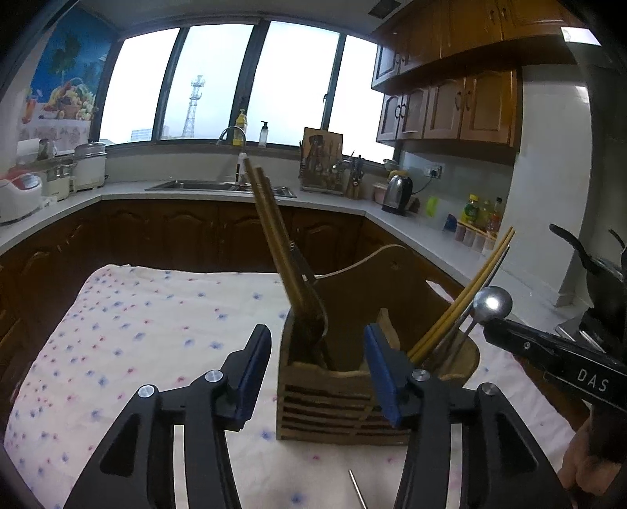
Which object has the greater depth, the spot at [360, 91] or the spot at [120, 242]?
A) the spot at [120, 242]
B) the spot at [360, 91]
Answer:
B) the spot at [360, 91]
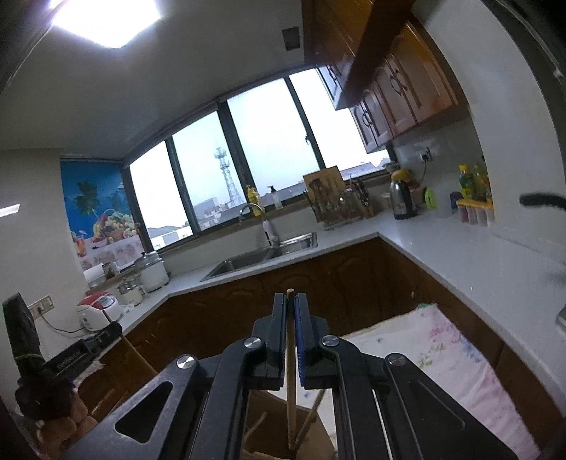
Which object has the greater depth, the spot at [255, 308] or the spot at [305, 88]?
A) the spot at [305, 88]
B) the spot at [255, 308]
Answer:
A) the spot at [305, 88]
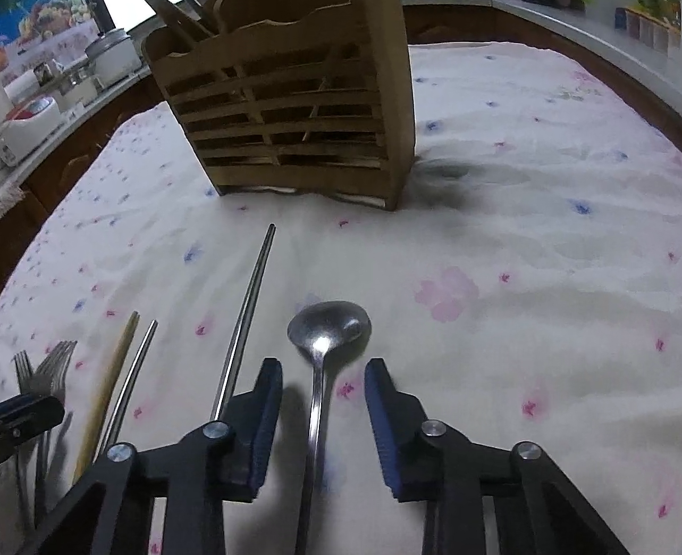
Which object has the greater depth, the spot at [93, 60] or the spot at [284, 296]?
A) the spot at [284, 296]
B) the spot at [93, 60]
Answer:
B) the spot at [93, 60]
